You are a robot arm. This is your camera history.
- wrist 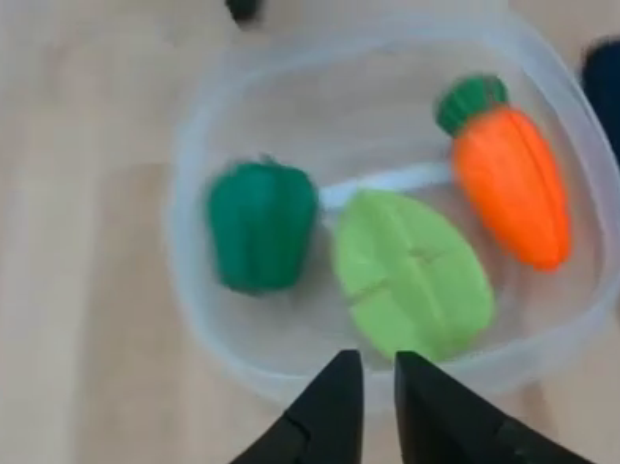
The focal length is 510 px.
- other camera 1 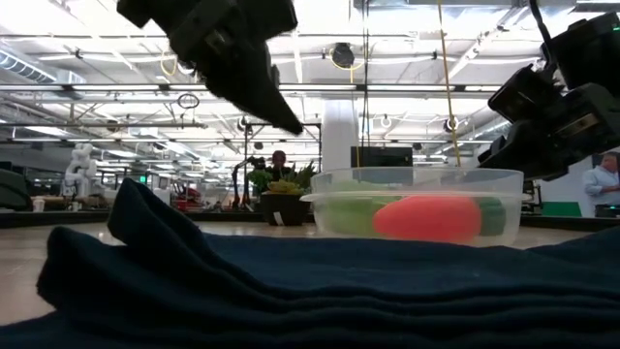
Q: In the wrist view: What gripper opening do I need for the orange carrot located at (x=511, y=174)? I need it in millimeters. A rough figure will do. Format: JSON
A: {"result_mm": 37}
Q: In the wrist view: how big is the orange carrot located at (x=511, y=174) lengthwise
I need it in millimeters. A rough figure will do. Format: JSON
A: {"result_mm": 88}
